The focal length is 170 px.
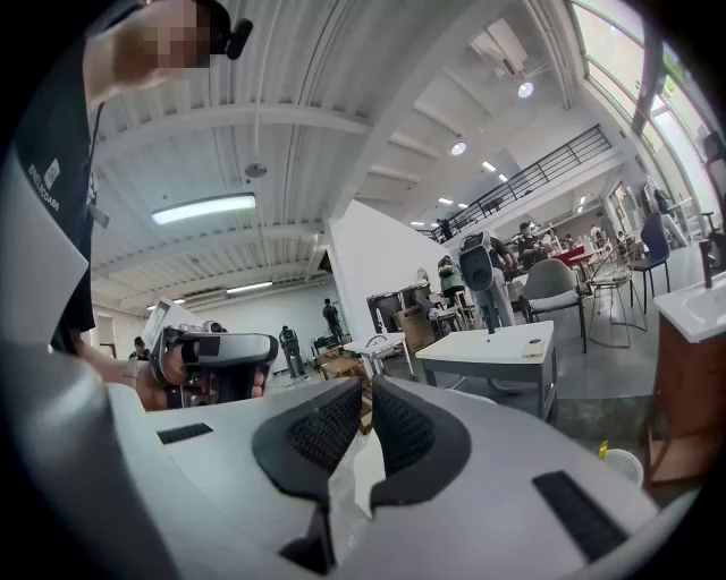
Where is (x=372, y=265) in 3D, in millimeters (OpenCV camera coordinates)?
(187, -476, 3525)

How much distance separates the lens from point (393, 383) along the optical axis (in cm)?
9.0

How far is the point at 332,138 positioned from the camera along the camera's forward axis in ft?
5.180

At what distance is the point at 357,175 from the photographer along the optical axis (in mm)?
2002

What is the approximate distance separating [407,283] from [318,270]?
2.771 meters

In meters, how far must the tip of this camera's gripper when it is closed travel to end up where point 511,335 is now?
1.190

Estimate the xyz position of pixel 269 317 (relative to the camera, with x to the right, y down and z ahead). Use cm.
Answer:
(-282.1, 88.0, 471.3)

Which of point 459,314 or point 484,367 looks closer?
point 484,367

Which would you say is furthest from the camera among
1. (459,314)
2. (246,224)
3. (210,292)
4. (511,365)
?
(210,292)

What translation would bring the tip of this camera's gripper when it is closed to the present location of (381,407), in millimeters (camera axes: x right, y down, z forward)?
(18, 17, -18)

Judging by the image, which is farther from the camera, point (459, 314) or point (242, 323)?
point (242, 323)

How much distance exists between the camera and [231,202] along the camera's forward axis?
5.185 ft

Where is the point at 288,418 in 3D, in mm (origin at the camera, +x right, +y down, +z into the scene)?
(-33, 57, 60)

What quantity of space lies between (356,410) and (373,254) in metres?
3.621

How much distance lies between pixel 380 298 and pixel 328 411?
10.384 feet

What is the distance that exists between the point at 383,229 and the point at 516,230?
566.9 cm

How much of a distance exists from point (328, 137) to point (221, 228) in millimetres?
2238

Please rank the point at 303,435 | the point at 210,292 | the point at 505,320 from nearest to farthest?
1. the point at 303,435
2. the point at 505,320
3. the point at 210,292

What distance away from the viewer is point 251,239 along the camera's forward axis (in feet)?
8.820

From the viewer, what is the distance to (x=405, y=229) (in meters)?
4.586

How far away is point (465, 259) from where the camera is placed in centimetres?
164.1

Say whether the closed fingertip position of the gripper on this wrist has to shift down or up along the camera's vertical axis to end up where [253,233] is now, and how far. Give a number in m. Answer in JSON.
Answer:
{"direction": "up", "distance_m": 1.026}

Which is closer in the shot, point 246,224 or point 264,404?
point 264,404

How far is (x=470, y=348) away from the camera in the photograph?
926mm

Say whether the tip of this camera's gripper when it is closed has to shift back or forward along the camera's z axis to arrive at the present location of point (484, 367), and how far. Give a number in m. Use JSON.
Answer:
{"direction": "forward", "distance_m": 0.624}

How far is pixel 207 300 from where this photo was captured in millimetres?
3900

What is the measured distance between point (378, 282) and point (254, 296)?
3.775 meters
